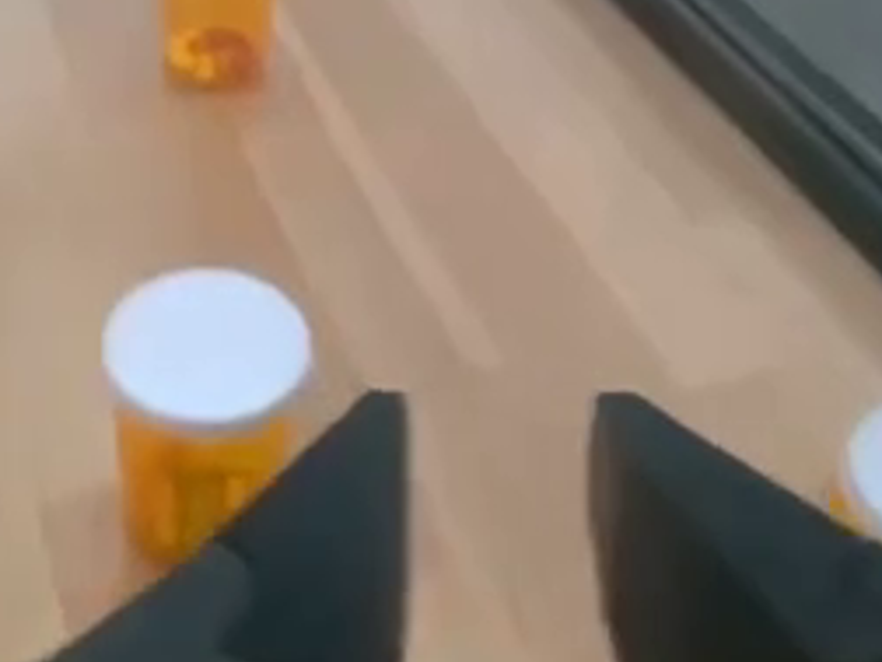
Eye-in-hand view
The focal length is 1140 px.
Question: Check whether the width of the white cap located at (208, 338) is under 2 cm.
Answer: no

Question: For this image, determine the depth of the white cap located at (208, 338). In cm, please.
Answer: 24.1 cm

